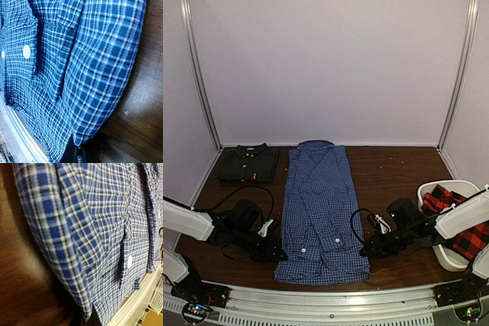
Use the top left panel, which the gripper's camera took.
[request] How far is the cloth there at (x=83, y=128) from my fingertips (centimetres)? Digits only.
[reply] 3
